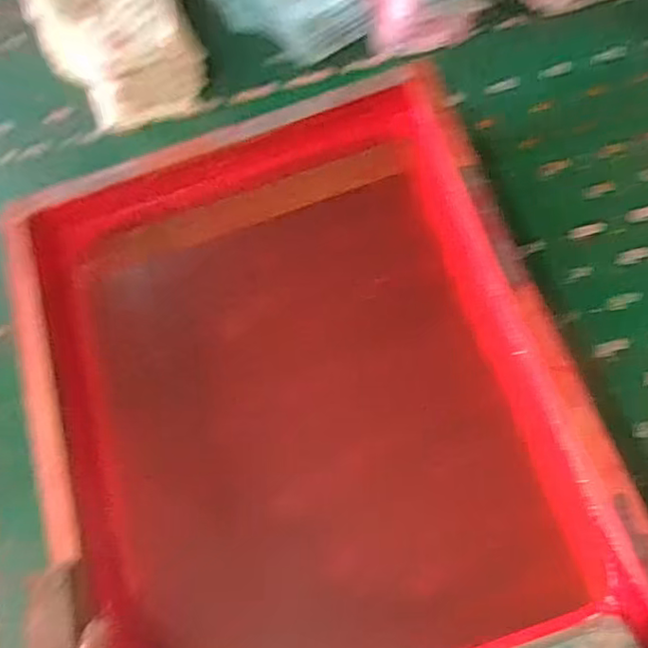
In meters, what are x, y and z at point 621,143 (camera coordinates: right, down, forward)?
(0.389, -0.230, 0.753)

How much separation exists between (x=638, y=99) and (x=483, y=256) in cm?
38.2

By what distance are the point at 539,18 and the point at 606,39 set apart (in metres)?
0.105

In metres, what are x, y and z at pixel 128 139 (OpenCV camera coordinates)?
(-0.249, -0.233, 0.910)

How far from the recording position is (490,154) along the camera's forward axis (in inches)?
31.44

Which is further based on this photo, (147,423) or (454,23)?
(454,23)

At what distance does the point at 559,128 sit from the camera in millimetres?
801

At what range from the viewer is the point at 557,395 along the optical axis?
0.525m

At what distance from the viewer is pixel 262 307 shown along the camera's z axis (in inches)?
26.79

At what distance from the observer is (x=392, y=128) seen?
73.3 cm

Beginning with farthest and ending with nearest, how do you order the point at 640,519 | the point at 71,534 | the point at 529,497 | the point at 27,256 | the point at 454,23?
1. the point at 454,23
2. the point at 27,256
3. the point at 71,534
4. the point at 529,497
5. the point at 640,519

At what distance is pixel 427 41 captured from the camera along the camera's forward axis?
0.887m

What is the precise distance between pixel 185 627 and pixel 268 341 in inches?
11.90

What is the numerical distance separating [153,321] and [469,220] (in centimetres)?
36.3

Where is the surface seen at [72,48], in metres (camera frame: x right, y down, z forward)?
(-0.311, -0.341, 0.917)

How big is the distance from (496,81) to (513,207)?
0.725 ft

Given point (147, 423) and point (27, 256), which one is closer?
point (147, 423)

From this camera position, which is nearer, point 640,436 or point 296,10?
point 640,436

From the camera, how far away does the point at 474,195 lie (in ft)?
2.091

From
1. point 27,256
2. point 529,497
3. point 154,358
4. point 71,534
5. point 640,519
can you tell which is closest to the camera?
point 640,519

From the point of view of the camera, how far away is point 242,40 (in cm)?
93.1

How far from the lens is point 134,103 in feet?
2.897

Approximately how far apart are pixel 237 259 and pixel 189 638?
16.10 inches
